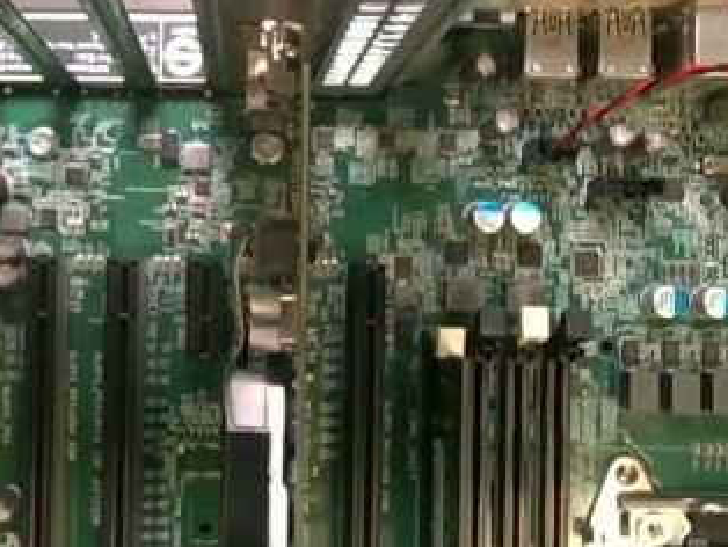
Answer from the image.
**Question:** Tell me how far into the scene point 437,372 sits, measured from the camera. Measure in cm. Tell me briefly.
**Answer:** Measured from the camera, point 437,372 is 23.3 cm away.

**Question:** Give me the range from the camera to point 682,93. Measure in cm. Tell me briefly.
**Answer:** The z-distance from the camera to point 682,93 is 24.3 cm.

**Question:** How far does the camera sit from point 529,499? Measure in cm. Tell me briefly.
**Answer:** The depth of point 529,499 is 24.1 cm.

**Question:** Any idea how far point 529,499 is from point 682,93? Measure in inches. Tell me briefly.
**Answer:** As the crow flies, point 529,499 to point 682,93 is 4.3 in.

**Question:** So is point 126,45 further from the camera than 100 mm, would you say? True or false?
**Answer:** true

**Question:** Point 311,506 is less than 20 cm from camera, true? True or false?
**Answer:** false

